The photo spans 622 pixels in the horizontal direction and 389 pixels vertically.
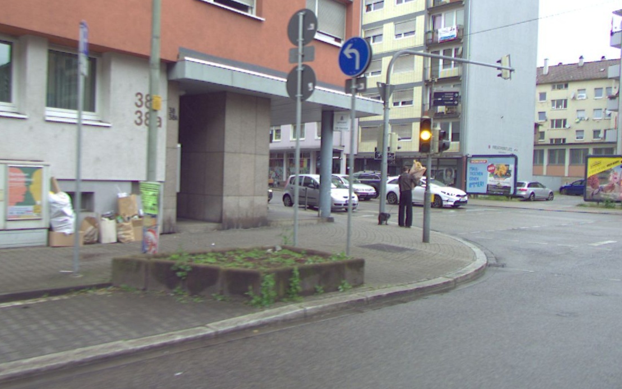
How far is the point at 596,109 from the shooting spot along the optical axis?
282ft

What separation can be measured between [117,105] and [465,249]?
810 centimetres

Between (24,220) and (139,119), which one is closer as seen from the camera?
(24,220)

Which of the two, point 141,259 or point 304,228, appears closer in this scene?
point 141,259

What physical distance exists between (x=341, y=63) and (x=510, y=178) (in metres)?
35.5

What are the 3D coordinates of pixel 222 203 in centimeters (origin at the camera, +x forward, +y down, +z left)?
(1307, 20, 212)

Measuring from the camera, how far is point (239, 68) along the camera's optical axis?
1237 centimetres

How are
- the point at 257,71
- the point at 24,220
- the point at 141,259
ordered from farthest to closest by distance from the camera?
1. the point at 257,71
2. the point at 24,220
3. the point at 141,259

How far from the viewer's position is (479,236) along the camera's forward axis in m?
15.9

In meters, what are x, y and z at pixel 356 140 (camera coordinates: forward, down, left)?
(50.37, -4.61, -3.85)

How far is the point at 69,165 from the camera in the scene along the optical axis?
9.77 metres

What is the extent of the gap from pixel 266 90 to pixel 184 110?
7.64 feet

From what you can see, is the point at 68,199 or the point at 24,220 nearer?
the point at 24,220

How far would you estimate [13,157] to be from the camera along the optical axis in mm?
8903

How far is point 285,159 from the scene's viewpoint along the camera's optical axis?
5587 cm

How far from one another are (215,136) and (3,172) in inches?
218

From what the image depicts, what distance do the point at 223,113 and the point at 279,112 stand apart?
4970 mm

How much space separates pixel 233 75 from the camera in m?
12.2

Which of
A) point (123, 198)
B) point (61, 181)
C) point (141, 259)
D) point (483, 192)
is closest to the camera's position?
point (141, 259)

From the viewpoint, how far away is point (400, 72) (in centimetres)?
4757

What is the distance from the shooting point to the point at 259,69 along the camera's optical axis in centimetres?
1323

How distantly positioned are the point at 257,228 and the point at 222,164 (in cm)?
173

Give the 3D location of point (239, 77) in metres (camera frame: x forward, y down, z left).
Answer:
(12.35, -2.53, 1.62)
